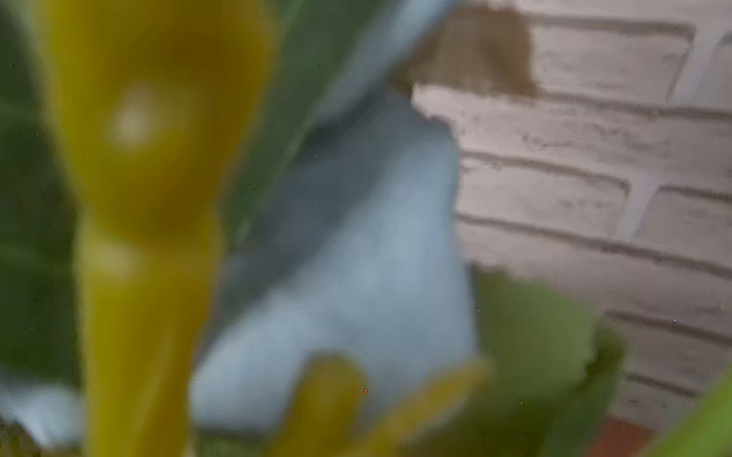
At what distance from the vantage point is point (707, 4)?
1.591ft

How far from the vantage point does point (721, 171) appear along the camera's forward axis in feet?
1.707

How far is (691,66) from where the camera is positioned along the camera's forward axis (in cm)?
49.9

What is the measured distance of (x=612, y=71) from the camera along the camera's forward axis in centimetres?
50.8

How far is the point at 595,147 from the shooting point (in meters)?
0.527

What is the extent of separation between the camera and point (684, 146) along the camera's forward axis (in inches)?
20.40

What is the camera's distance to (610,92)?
51.3 cm

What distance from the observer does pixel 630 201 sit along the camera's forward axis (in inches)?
21.13

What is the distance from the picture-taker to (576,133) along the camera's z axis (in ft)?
1.726
